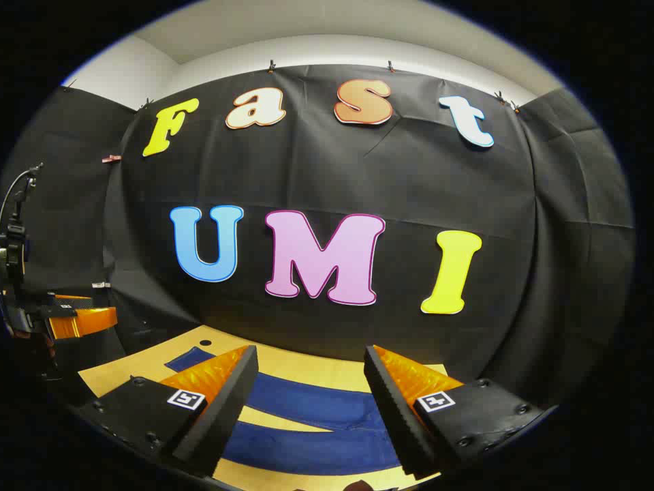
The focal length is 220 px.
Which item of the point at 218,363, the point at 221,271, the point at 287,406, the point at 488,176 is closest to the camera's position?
the point at 218,363

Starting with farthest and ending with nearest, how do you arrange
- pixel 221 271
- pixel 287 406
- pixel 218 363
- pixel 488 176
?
pixel 221 271
pixel 488 176
pixel 287 406
pixel 218 363

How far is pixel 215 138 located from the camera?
2.162ft

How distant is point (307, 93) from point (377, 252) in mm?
674

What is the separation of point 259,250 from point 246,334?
0.41 meters

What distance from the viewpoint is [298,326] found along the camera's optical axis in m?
0.71

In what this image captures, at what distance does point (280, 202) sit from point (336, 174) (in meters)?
0.20

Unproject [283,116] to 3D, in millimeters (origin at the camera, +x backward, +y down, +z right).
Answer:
(-613, -502, -137)

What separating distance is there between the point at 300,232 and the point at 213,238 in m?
0.34

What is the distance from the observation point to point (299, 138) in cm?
61.7

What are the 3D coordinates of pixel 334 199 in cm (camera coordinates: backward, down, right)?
(-62.9, -15.3, 2.4)

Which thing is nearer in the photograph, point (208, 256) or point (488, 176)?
point (488, 176)

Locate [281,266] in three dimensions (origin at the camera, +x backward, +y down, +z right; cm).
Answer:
(-68.3, 7.8, -14.7)

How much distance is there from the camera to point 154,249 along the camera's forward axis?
2.526 feet

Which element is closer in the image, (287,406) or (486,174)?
(287,406)

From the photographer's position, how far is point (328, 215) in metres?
0.64

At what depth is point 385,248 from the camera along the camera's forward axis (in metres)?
0.62

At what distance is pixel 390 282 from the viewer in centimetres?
63.6

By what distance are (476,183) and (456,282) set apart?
36.1cm

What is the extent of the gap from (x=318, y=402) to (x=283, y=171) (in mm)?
802

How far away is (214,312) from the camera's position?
0.77 metres

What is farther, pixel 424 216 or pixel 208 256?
pixel 208 256

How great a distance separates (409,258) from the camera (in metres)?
0.62
